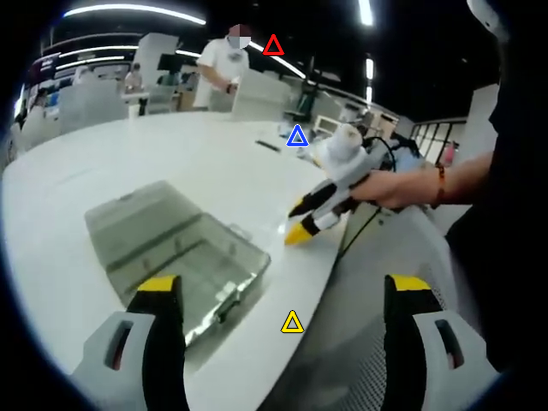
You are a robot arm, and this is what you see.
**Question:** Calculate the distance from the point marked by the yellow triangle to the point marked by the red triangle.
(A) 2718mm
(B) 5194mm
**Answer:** B

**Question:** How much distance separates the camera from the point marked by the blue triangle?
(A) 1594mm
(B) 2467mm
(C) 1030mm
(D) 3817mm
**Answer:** C

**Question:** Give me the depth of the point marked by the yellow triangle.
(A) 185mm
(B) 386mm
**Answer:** A

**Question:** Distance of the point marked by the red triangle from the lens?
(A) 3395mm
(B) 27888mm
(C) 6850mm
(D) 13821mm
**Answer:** A

